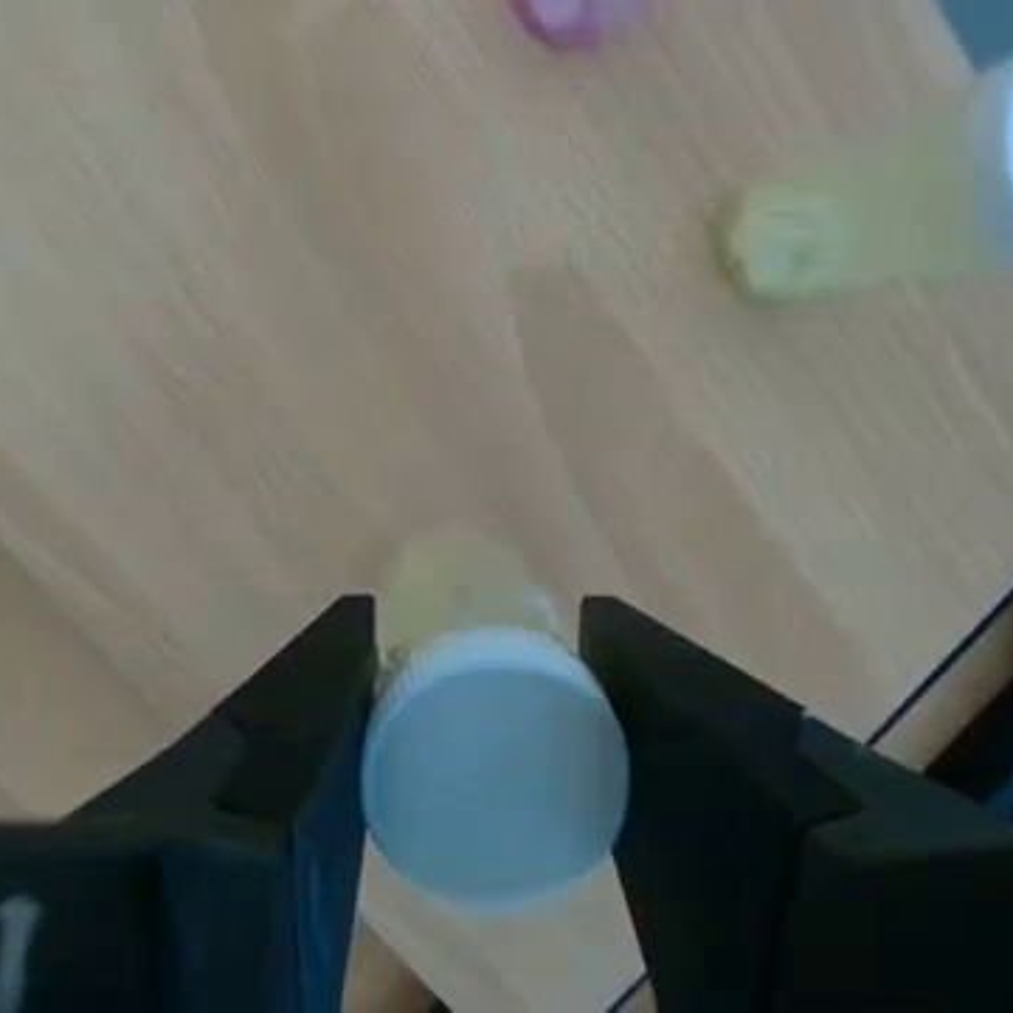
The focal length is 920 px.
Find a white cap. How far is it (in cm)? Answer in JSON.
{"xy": [496, 761], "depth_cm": 8.7}
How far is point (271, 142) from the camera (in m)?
0.145
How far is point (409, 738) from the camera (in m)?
0.086
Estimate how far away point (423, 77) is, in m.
0.150
